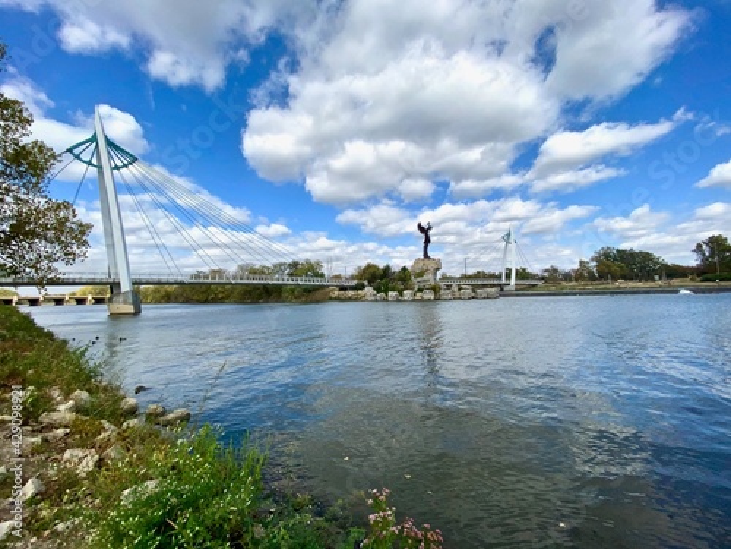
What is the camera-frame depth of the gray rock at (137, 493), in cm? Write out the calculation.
Edge pixels: (120, 499), (159, 482)
Real size across the view ≈ 42.4 cm
Apparent size = √((159 - 120)² + (499 - 482)²) = 43 px
Focal length ≈ 360 px
Depth = focal length × real size / apparent size = 360 × 42.4 / 43 = 355.0 cm
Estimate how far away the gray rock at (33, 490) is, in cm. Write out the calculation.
Edge pixels: (21, 496), (44, 483)
Real size across the view ≈ 30.0 cm
Apparent size = √((44 - 21)² + (496 - 483)²) = 26 px
Depth = focal length × real size / apparent size = 360 × 30.0 / 26 = 415.4 cm
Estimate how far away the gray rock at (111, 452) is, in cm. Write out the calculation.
Edge pixels: (102, 453), (125, 453)
Real size across the view ≈ 32.9 cm
Apparent size = 125 - 102 = 23 px
Depth = focal length × real size / apparent size = 360 × 32.9 / 23 = 515.0 cm
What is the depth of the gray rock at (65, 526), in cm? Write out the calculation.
Edge pixels: (52, 529), (78, 522)
Real size across the view ≈ 28.0 cm
Apparent size = √((78 - 52)² + (529 - 522)²) = 27 px
Depth = focal length × real size / apparent size = 360 × 28.0 / 27 = 373.3 cm
